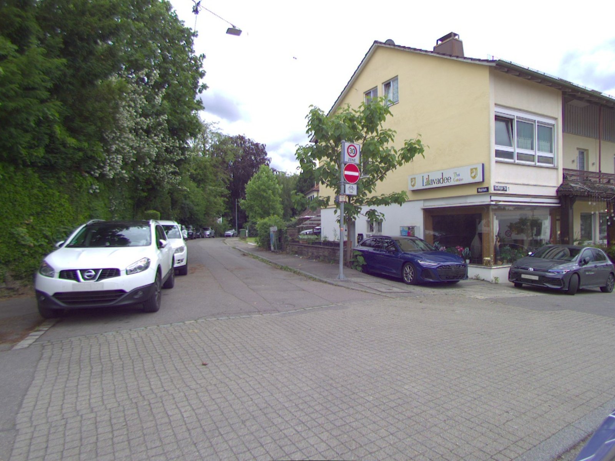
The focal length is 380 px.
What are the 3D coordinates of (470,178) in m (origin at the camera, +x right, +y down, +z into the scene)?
(5.71, -1.74, 13.23)

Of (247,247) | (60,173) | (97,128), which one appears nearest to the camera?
(60,173)

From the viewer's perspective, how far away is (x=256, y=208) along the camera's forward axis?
146 ft

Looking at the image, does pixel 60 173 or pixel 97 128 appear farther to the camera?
pixel 97 128

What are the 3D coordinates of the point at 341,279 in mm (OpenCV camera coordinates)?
(979, 1339, 10898)

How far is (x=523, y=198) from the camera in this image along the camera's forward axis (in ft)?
44.4

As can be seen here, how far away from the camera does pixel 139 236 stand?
8.25 metres

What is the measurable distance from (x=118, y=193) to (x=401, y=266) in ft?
30.9

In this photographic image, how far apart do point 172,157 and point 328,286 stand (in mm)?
8174

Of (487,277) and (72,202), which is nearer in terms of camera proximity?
(72,202)

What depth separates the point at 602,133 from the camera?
19.1 meters

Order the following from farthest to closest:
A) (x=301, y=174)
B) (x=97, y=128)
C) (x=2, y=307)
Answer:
(x=301, y=174) > (x=97, y=128) > (x=2, y=307)

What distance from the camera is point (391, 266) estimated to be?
12.5 metres

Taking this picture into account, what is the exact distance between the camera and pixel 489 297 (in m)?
9.24

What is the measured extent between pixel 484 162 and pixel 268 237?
42.5 ft

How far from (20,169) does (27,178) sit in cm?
21

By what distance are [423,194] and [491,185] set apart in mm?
3139

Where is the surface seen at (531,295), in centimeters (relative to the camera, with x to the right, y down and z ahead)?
(594, 166, 1000)

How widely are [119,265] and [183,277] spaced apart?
5081 millimetres

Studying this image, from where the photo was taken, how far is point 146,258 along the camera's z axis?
6452 millimetres

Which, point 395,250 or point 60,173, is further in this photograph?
point 395,250

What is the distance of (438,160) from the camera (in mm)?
14663

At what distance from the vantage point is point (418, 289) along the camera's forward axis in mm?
9976
